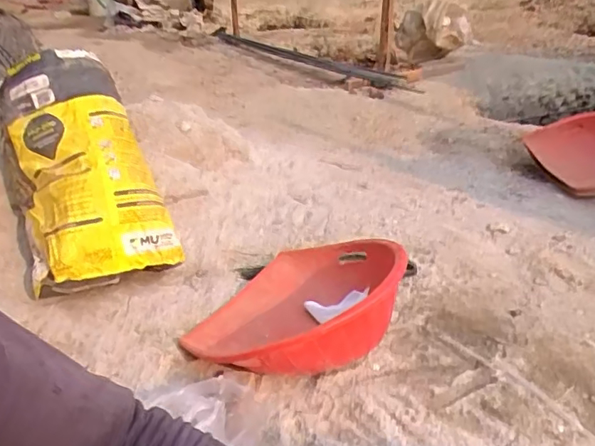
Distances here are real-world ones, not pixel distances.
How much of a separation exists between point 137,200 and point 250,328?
44.4 cm

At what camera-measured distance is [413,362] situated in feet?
3.551

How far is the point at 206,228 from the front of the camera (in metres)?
1.741

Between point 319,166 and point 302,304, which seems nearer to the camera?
point 302,304

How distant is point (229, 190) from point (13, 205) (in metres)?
0.644

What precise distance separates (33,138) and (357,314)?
1.012m

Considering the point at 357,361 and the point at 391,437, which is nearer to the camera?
the point at 391,437

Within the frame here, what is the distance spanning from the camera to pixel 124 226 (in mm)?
1352

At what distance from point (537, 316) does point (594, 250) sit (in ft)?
1.462

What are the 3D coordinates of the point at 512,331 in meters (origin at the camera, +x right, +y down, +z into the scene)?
(0.442, 0.224, 1.144)

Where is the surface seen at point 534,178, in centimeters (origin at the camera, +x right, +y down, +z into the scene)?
(82.4, -15.3, 193.6)

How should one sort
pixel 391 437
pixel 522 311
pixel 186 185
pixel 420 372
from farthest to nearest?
1. pixel 186 185
2. pixel 522 311
3. pixel 420 372
4. pixel 391 437

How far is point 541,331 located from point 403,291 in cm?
30.9

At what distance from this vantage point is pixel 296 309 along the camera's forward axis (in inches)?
49.59

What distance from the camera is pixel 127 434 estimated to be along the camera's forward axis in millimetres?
360

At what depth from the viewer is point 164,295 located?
139.4cm

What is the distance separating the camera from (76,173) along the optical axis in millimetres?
1357

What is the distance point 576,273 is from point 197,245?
1.048 metres

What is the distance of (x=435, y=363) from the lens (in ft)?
3.536

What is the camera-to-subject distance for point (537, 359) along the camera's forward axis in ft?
3.566

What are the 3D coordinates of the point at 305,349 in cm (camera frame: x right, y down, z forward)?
(1.4, 21.8, 95.4)

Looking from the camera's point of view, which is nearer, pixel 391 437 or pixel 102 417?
pixel 102 417

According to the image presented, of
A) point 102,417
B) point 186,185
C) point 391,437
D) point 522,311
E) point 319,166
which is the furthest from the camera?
point 319,166
